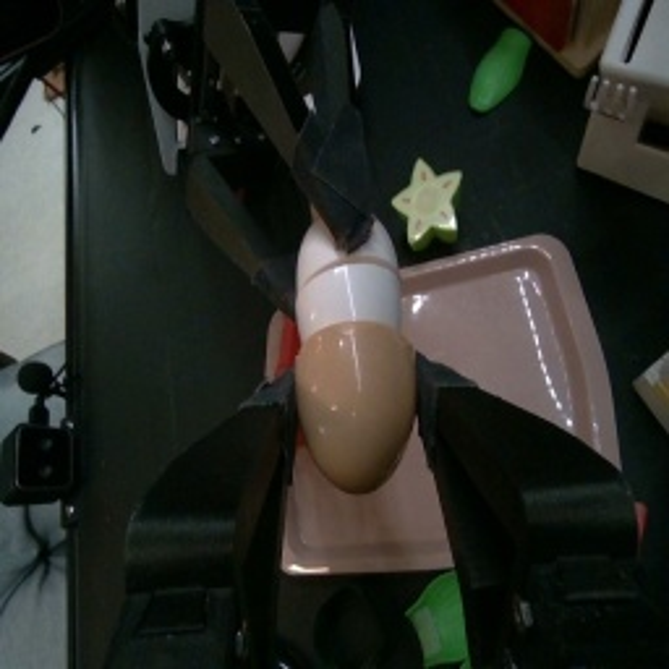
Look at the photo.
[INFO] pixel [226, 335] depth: 41.1 cm
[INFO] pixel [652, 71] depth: 26.5 cm
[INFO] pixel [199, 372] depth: 41.1 cm
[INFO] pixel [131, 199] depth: 50.8 cm
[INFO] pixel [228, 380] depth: 39.7 cm
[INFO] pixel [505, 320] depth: 34.3 cm
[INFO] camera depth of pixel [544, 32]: 37.7 cm
